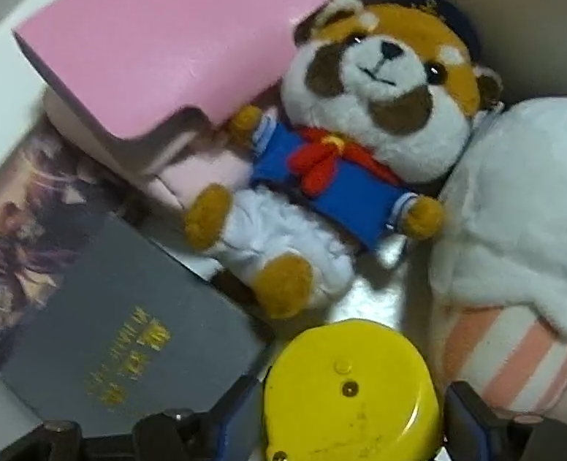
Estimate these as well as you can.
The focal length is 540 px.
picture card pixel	(7, 223)
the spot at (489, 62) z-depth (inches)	8
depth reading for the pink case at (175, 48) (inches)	7
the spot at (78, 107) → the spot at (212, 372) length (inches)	4
